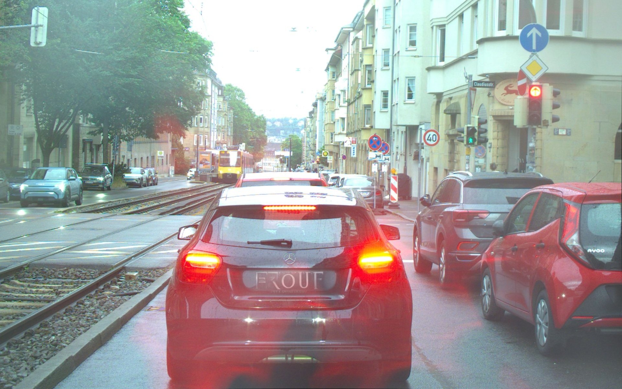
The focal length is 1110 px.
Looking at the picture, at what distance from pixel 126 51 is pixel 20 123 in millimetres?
12112

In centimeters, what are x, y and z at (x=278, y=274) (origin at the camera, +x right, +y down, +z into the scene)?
(-21, 56, 757)

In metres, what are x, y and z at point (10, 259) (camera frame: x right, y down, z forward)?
(-4.62, 1.06, 17.17)

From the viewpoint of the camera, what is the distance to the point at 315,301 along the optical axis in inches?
296

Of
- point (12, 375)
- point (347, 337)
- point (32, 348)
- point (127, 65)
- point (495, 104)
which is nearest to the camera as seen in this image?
point (347, 337)

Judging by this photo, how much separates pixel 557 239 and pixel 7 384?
4588 mm

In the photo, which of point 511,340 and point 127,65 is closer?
point 511,340

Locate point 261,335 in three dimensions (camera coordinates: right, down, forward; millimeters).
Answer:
(-320, 981, 7556)

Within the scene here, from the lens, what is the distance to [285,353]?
7479 millimetres

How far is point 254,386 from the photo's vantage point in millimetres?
7585

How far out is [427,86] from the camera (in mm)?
56769

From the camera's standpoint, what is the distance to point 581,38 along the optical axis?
33.6m

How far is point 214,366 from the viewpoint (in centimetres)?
751

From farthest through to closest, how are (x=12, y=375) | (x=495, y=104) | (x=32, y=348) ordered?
(x=495, y=104) → (x=32, y=348) → (x=12, y=375)

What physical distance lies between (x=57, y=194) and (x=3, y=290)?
93.8 ft

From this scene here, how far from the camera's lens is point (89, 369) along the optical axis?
8.51 meters

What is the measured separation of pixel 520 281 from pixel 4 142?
56.2 meters

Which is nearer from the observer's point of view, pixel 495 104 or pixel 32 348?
pixel 32 348

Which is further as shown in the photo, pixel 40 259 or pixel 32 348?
pixel 40 259

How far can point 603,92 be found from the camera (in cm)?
3420

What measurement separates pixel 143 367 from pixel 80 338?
1.45 metres

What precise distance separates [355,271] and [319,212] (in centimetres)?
50

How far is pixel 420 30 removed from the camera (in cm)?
5735
